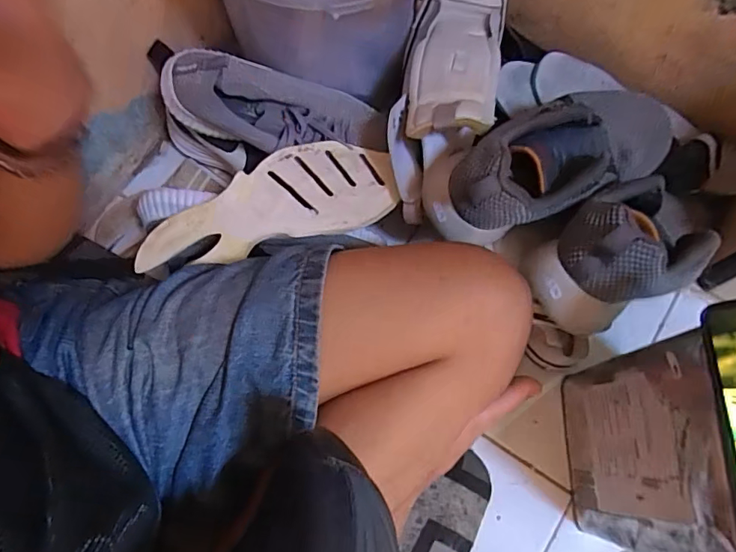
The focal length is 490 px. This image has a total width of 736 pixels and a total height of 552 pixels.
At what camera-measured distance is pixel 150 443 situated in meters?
0.371

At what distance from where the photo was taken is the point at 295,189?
51.1cm

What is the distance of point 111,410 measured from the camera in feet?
1.197

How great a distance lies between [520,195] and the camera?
1.389ft

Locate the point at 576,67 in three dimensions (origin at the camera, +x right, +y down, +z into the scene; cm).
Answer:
(25.0, -25.0, 61.9)

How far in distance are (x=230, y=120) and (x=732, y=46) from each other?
540 millimetres

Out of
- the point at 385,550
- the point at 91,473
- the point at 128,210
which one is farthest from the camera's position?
the point at 128,210

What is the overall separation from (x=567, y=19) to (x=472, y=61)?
0.689ft

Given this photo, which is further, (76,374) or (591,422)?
(591,422)

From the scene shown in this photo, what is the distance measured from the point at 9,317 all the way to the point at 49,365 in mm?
62

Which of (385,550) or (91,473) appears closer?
(385,550)

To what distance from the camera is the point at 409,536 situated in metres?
0.453

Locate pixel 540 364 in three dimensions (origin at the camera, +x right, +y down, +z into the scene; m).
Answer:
(0.191, 0.099, 0.547)

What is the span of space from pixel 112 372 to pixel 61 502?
3.76 inches

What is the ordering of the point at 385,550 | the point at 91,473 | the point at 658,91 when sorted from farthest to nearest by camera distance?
the point at 658,91
the point at 91,473
the point at 385,550

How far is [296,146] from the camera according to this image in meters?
0.529

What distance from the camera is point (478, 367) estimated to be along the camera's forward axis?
370 mm

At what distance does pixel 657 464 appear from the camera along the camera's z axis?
386 millimetres

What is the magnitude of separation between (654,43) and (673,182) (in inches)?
6.39

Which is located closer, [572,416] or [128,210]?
[572,416]

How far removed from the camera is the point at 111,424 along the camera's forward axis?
0.364 meters

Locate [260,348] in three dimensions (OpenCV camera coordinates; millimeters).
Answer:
(-83, 56, 370)

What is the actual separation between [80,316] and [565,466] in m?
0.501
